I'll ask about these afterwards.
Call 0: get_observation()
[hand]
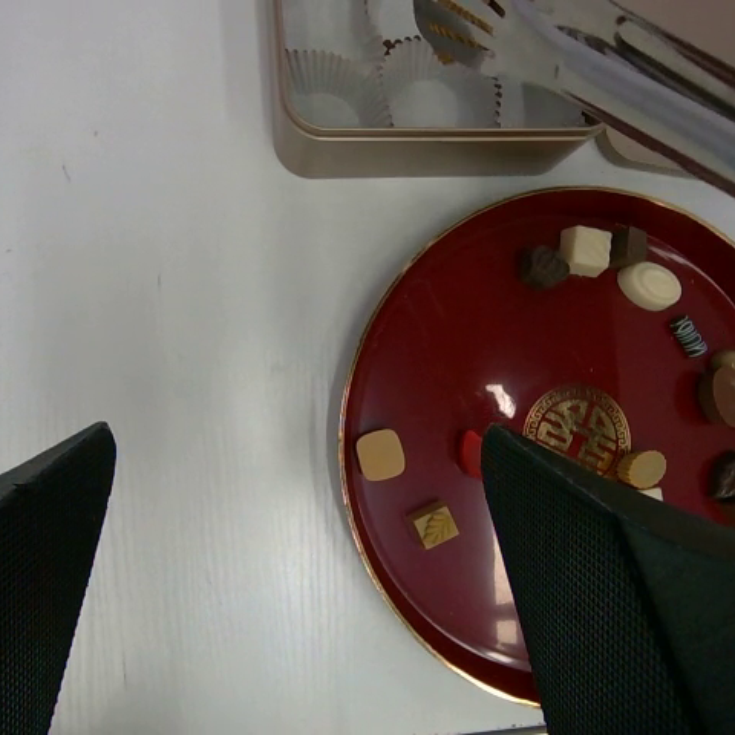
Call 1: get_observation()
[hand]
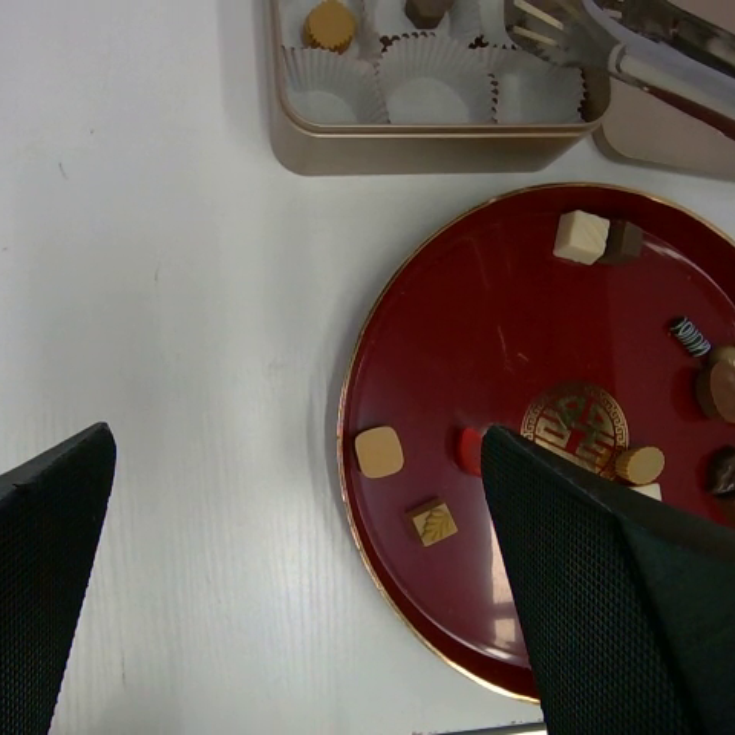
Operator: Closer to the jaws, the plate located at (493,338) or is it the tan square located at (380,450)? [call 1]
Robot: tan square
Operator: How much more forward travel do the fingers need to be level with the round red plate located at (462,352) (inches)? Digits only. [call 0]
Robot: 6.1
